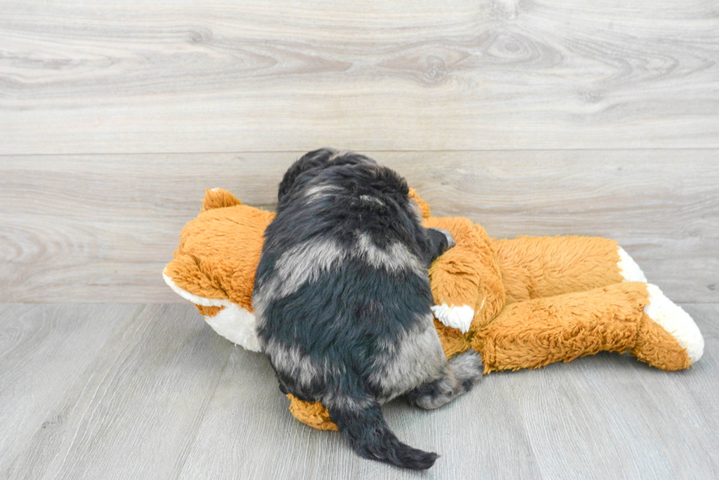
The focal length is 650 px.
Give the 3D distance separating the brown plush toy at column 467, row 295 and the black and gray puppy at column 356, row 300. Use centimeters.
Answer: 14.9
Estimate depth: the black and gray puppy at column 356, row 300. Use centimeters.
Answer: 66.5
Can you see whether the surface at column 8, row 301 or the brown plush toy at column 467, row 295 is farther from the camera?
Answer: surface at column 8, row 301
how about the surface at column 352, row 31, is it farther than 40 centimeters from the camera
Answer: Yes.
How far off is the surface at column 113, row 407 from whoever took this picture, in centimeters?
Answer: 75.8
